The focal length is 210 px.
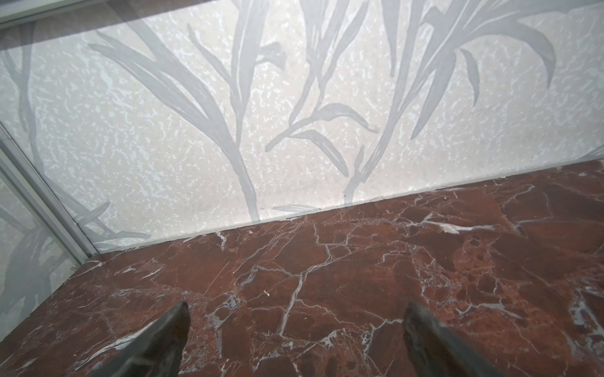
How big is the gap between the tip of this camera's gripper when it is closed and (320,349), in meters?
0.16

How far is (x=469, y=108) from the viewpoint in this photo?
385 mm

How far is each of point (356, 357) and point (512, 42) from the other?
1.637ft

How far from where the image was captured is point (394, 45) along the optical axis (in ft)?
1.13

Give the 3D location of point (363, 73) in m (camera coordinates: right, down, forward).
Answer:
(0.118, -0.185, 0.359)

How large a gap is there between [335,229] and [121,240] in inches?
18.86

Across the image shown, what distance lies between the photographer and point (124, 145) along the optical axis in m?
0.40

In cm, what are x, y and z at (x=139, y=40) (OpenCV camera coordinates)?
(-24.0, -21.7, 33.0)

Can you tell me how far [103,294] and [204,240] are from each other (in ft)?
0.54

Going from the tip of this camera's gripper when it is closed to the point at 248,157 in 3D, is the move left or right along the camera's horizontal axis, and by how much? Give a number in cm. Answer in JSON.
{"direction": "left", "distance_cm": 8.7}

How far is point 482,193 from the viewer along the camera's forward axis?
365 millimetres

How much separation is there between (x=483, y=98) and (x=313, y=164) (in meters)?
0.32

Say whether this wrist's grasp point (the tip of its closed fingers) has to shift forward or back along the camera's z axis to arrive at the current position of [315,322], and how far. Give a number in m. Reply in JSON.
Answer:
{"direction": "forward", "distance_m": 0.145}

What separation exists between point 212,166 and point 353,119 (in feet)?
0.92

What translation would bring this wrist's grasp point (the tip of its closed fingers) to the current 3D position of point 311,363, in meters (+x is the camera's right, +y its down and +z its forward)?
(0.018, 0.107, 0.112)

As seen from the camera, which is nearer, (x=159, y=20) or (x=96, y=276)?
(x=159, y=20)

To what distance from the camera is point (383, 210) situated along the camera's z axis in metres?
0.38

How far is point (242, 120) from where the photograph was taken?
0.39 meters

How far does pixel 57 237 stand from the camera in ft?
1.43

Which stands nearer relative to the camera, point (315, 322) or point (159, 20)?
point (315, 322)

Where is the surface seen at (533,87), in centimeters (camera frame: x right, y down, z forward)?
(42.1, -16.9, 37.4)

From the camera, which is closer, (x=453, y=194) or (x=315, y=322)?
(x=315, y=322)

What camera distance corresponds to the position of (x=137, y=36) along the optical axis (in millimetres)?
327

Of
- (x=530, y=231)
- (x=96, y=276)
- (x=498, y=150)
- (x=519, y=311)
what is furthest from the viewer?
(x=498, y=150)

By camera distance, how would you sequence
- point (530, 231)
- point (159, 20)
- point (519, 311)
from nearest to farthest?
point (519, 311), point (530, 231), point (159, 20)

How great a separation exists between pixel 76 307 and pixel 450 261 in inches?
21.70

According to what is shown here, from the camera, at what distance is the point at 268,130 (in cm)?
39.4
